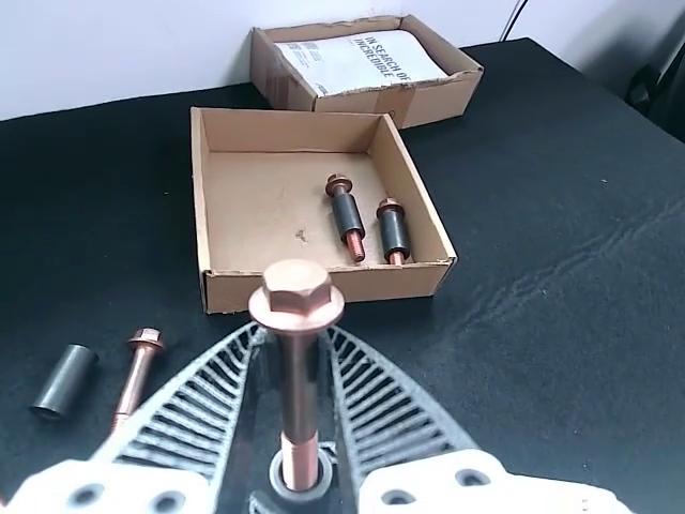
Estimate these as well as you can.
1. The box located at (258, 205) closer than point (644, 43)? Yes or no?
Yes
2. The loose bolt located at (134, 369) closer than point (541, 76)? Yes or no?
Yes
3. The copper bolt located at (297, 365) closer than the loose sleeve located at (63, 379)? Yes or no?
Yes
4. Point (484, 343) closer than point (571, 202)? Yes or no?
Yes
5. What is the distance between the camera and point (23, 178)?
32.4 cm
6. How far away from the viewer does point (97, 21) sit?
35.5 cm
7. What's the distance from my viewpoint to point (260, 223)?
34.1 cm
